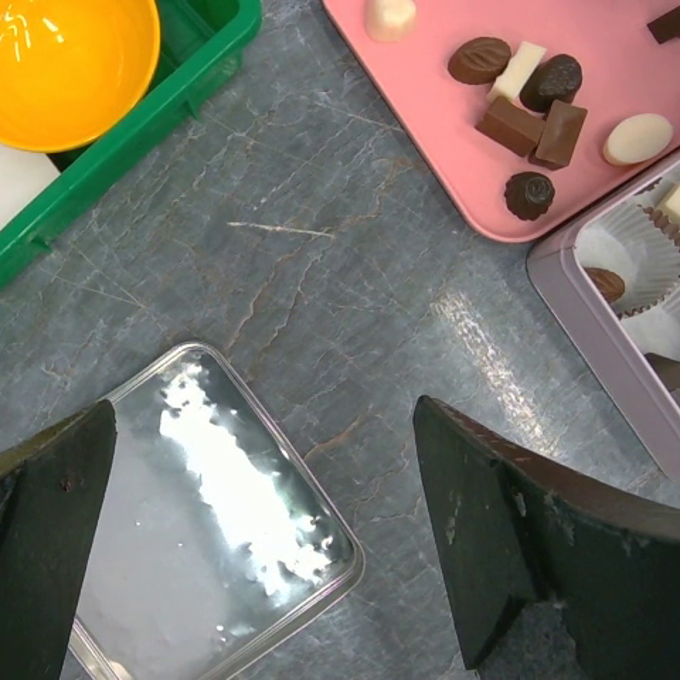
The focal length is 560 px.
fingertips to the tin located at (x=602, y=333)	241 millimetres
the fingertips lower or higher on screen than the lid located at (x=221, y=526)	Higher
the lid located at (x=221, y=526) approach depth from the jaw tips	53 millimetres
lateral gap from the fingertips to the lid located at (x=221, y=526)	Left 29 millimetres
